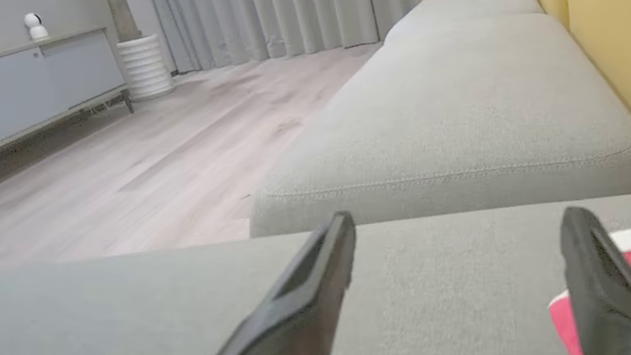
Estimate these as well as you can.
**From this vantage point, how far off is point (124, 9)? Give it in metres. A rough figure will do.**
3.6

**What distance is point (561, 146) from the camera at? Give it in metres. A rough figure will do.**
0.6

**Please report the distance between the lens and point (37, 65). Give it in metres. A rough figure will do.**
2.7

**Tell me the distance between the camera and point (416, 42). Give it in metres. A rough figure will do.**
1.3

**Is point (487, 312) at less than 0.4 metres from the camera? Yes or no?**
Yes.

**Is point (85, 205) further away from the camera than point (171, 140)? Yes or no?**
No.

**Give an estimate of the distance between point (124, 9) and point (561, 146). Give it in metres. A rough figure will do.**
3.5

